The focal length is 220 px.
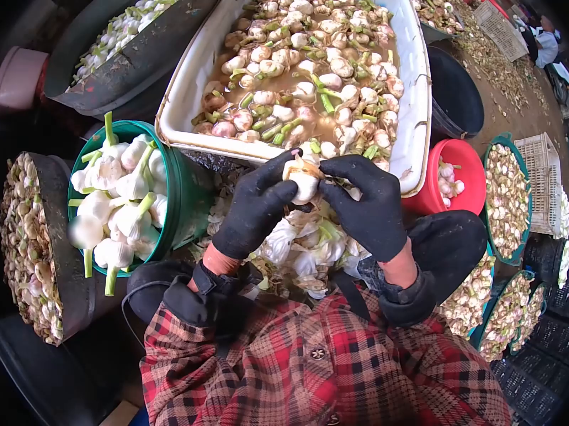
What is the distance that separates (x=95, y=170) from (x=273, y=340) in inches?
14.97

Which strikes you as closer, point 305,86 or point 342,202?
point 342,202

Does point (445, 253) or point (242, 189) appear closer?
point (242, 189)

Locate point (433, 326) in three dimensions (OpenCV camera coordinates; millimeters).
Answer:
(203, 152, 215)

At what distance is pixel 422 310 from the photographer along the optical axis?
8.94 inches

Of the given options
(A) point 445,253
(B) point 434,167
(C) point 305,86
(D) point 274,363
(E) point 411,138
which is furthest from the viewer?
(B) point 434,167

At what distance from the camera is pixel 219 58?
421 mm

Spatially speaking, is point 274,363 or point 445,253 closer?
point 274,363

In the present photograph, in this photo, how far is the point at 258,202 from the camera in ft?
0.726

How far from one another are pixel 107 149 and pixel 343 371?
1.635 feet

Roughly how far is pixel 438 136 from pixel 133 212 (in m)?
0.738

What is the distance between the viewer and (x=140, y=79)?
0.327 metres

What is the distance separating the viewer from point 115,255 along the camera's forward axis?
0.280 metres

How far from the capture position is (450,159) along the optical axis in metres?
0.576

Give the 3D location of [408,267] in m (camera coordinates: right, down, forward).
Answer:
(0.145, 0.064, 0.221)

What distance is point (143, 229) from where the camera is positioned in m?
0.313

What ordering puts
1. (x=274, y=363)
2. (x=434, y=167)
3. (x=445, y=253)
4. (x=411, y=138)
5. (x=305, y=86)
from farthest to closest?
(x=434, y=167) > (x=305, y=86) > (x=411, y=138) > (x=445, y=253) > (x=274, y=363)

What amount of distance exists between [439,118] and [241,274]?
56.3 cm

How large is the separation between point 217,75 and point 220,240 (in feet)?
1.348

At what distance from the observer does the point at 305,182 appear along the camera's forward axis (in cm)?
23.2

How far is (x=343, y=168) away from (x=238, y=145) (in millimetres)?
181

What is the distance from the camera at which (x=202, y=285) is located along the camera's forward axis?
0.784ft

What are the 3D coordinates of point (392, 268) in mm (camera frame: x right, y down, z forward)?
(125, 64, 225)
